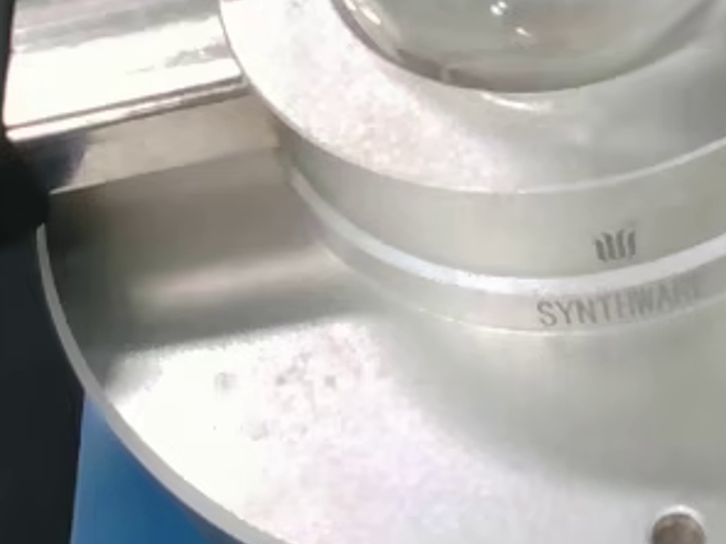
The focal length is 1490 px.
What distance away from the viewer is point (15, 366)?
0.968 feet

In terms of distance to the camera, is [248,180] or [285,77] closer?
[285,77]

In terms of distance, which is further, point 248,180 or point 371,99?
point 248,180

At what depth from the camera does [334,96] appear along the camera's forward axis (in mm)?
162

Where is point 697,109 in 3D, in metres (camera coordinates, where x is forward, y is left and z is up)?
(0.153, -0.035, 0.017)

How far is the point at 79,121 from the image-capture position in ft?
0.563

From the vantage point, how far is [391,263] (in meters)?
0.170

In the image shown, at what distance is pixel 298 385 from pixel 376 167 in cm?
3.1

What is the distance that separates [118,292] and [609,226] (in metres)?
0.064

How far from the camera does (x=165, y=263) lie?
187 millimetres

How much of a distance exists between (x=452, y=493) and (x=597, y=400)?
0.019 m

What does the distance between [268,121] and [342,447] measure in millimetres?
38

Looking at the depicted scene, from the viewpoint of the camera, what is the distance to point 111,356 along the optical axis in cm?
18.1

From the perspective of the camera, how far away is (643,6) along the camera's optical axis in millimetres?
156

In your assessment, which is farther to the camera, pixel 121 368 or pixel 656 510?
pixel 121 368

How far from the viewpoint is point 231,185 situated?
19.1 cm

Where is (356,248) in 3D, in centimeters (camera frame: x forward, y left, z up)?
(17.3, 0.1, 0.3)

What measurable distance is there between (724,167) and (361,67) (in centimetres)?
4.1

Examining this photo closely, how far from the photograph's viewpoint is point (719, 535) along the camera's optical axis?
154mm

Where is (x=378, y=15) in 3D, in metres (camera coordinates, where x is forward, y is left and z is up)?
(0.163, -0.002, 0.028)
